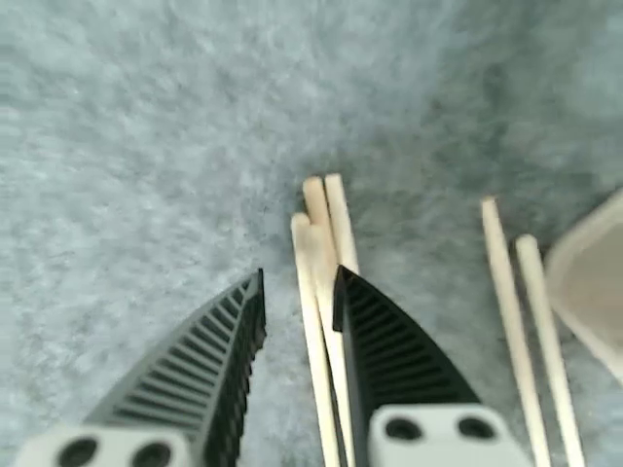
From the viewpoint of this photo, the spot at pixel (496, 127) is 5 inches away.
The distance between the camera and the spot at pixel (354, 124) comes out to 5 inches.
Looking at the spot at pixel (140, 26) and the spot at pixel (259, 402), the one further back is the spot at pixel (259, 402).
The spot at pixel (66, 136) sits 5 inches from the camera.
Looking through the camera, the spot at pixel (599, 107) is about 5 inches away.
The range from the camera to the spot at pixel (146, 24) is 4 inches.
